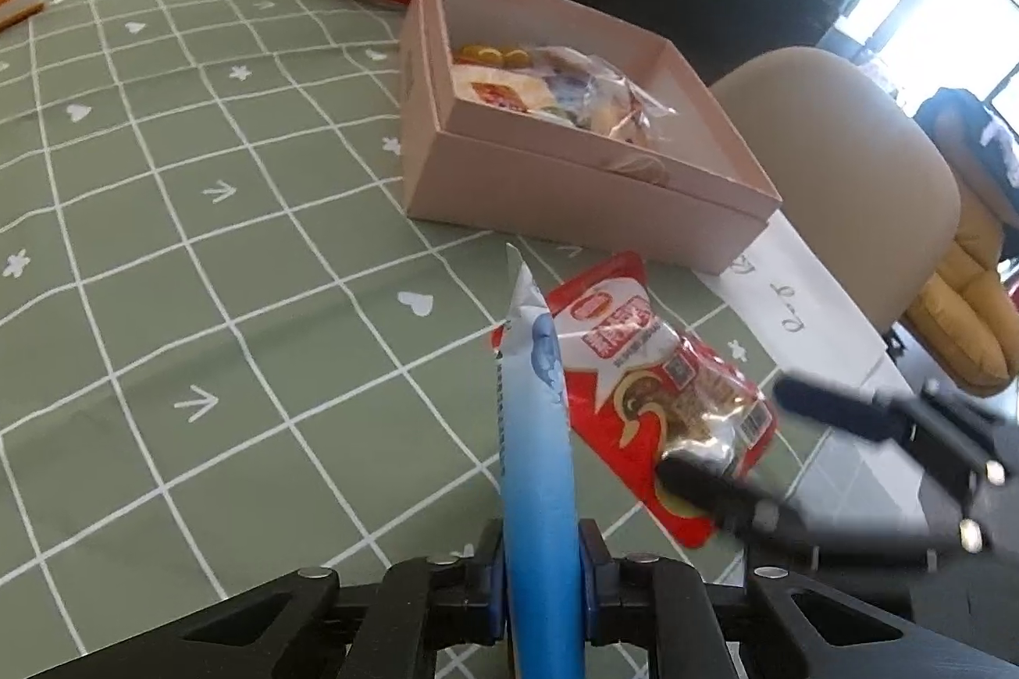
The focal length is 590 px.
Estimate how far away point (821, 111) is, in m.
0.643
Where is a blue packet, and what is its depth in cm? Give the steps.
Pixel: (539, 470)
Opposite edges: (501, 471), (573, 467)
Size in pixels = √((573 - 501)² + (471 - 467)²) = 72 px
Physical size ≈ 1.6 cm
Depth = focal length · physical size / size in pixels = 590 · 1.6 / 72 = 13.1 cm
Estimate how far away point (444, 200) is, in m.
0.257
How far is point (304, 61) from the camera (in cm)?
29.9
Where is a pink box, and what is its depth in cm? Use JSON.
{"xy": [582, 180], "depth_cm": 26.3}
